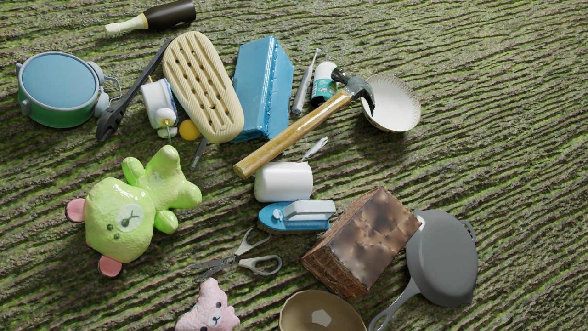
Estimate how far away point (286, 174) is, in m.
0.759
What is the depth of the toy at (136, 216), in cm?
69.3
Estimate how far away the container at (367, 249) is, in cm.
77.3
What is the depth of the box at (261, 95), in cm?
87.7
